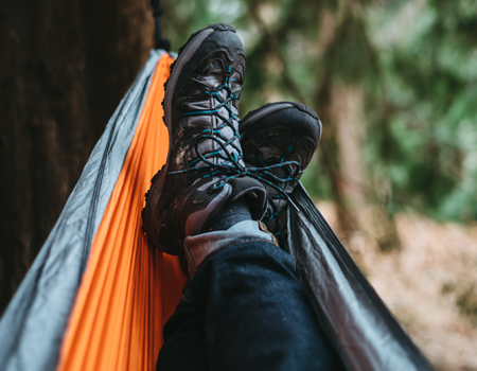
1. Less than 0.9 m from the camera: is that where the sock seen at <229, 216> is?
(A) No
(B) Yes
B
2. How far is the hiking boot seen at <200, 141> from me, looking through this camera?
(A) 0.315 m
(B) 0.496 m
(C) 0.200 m
B
3. From the camera's viewpoint, is point <153, 233> closer in than point <263, 247>?
(A) No
(B) Yes
A
4. Give me the depth of point <330, 264>.
(A) 0.122 m
(B) 0.403 m
(C) 0.222 m
B
5. What's the depth to point <359, 283>?
(A) 0.247 m
(B) 0.372 m
B
